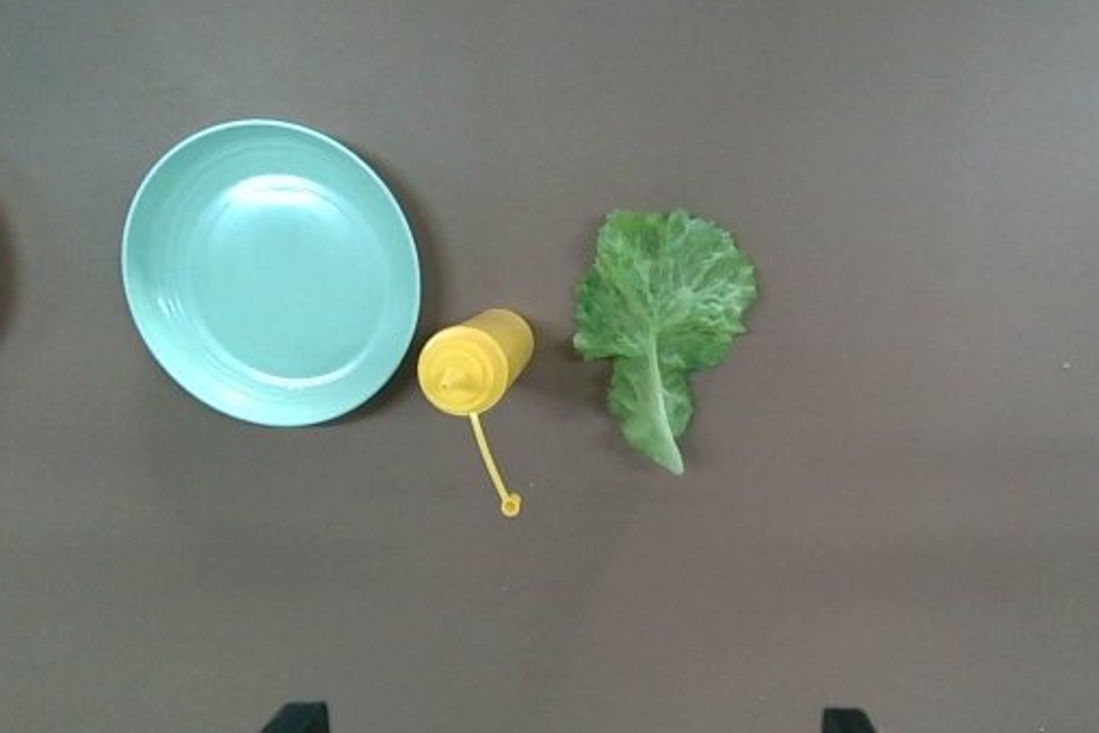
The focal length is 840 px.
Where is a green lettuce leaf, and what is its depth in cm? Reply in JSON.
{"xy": [665, 295], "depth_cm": 55.2}
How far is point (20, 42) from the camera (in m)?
0.542
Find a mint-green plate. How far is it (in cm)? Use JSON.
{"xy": [271, 251], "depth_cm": 56.3}
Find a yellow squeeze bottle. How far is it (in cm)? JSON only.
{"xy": [472, 360], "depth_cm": 42.8}
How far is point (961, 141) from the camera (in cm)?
54.0
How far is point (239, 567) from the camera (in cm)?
62.1
